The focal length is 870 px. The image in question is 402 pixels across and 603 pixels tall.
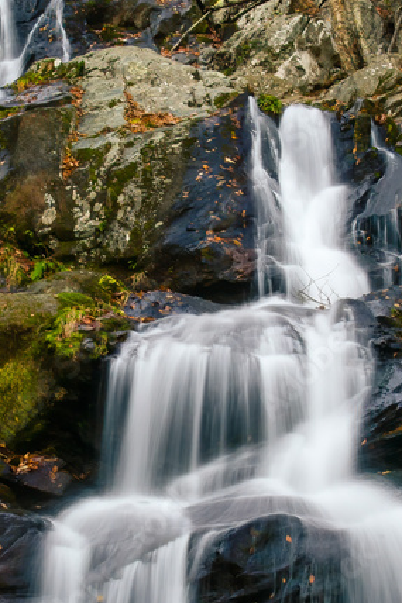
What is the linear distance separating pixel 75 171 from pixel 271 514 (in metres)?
6.08

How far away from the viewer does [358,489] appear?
700 cm

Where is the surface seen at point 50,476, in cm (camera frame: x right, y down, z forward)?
(-130, 151, 738)

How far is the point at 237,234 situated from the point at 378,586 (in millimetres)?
5198

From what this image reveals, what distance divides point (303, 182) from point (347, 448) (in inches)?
176

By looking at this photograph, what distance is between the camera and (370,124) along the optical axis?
11386 mm

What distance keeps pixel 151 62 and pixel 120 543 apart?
784 cm

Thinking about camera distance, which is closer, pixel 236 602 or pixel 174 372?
pixel 236 602

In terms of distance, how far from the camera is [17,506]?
6760 mm

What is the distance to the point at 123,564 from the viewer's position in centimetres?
609

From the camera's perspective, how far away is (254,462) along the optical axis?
24.7 ft

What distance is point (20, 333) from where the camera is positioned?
25.3ft

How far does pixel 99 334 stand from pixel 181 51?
9992 millimetres

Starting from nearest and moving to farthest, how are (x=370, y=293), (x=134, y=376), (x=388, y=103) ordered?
1. (x=134, y=376)
2. (x=370, y=293)
3. (x=388, y=103)

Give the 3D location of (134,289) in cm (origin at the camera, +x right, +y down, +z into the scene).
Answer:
(-75, -12, 983)

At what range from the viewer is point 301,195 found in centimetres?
1086

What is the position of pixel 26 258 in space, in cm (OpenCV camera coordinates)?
(-207, -49, 1035)

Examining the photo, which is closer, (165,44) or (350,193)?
(350,193)

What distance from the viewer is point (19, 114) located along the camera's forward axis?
11062 millimetres

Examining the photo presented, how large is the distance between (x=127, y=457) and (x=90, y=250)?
3.34m

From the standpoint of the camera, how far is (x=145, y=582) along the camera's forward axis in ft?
19.4

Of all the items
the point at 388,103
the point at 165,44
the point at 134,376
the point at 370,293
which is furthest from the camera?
the point at 165,44
